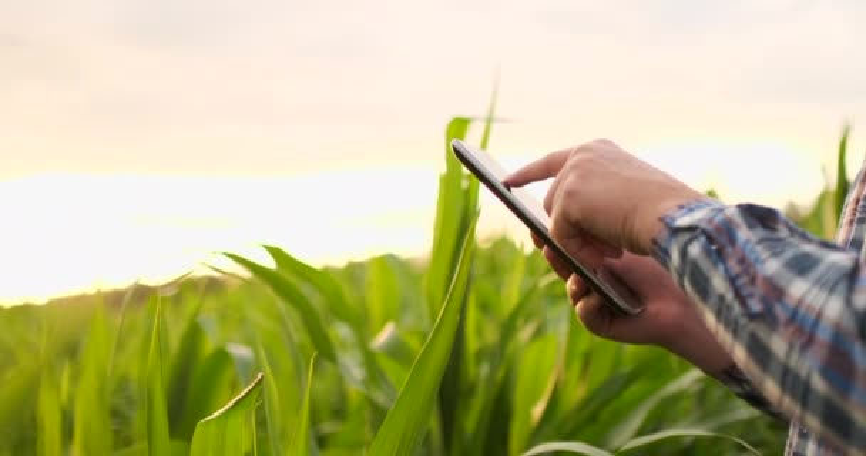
- is the shirt cuff at <681, 221> further away than 5.7 feet from cam
Return a boolean.
- False
- From the camera, how far is the tablet at <541, 225>? No need to be exact. Tell me briefly.
- 4 feet or so.
- Tell me the distance between the camera and the green leaf at <447, 218>. No need to be exact. Tell me briefly.
- About 5 feet.
- How far would I have to move to get from the green leaf at <447, 218> to the tablet at <541, 225> in a straight line? No need to be exact. Tell me briefly.
- Roughly 1 foot.
- Which one is farther, camera-wise: the point at <682, 208> or the point at <94, 375>? Tell me briefly.
- Looks like the point at <94, 375>.
- Between the point at <812, 379> and the point at <465, 203>, how much farther out is the latter? No need to be exact. Tell me briefly.
- About 2 feet further away.
